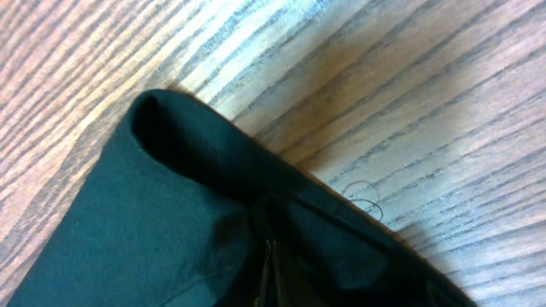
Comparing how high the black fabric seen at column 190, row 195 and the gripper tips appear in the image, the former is higher.
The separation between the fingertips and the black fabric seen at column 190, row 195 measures 45mm.
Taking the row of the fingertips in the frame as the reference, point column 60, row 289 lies below it.
